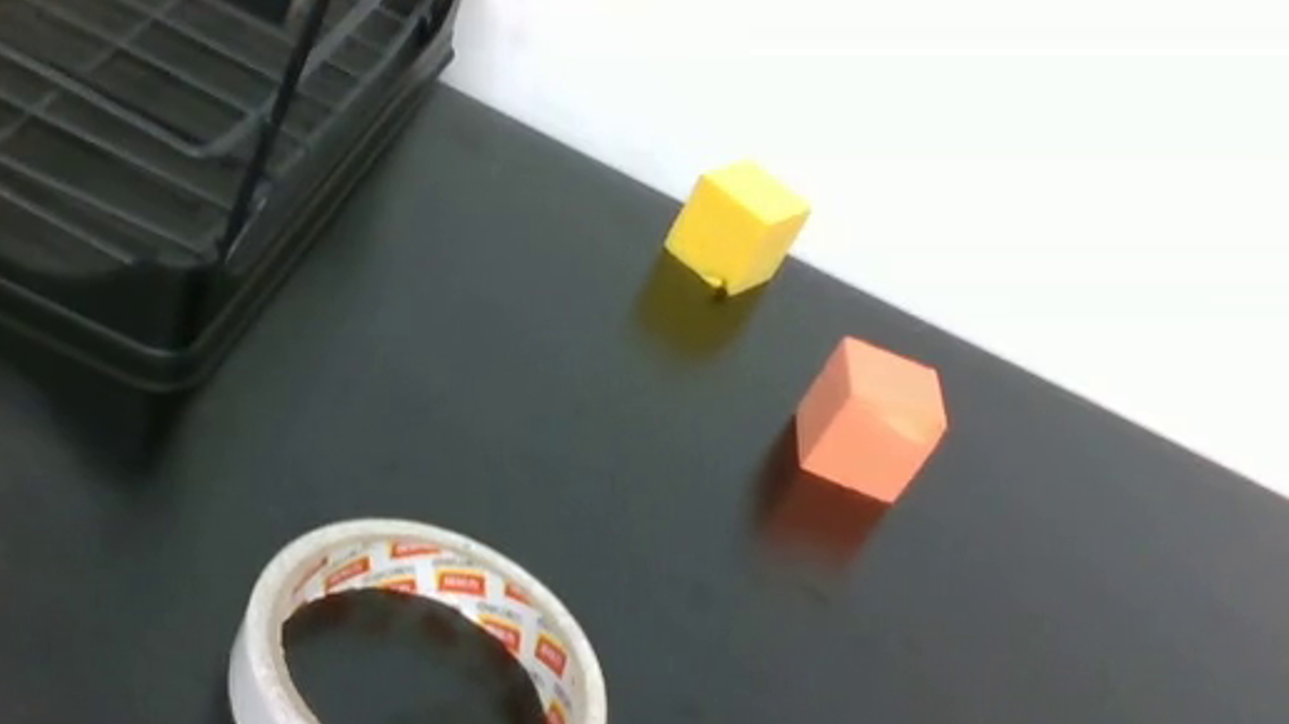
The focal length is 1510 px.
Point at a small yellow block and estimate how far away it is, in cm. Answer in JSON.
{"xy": [735, 228], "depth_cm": 58.8}
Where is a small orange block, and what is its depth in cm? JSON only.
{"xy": [870, 423], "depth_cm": 51.6}
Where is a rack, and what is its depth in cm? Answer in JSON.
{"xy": [81, 91], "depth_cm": 49.4}
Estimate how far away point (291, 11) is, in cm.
35.7
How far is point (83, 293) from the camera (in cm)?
42.2
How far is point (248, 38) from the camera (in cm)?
57.4
